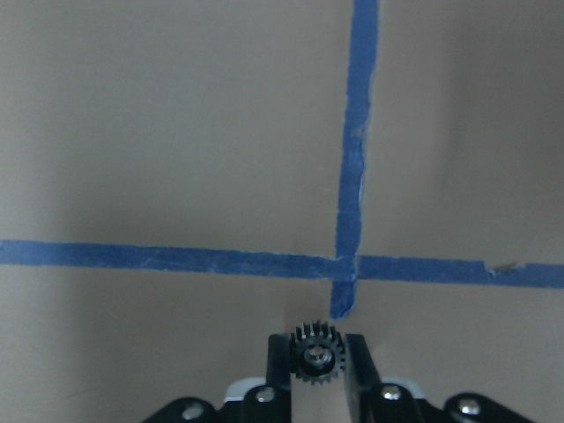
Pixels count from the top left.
Prompt: how wide the gear is, in inches?
Response: 0.7 inches

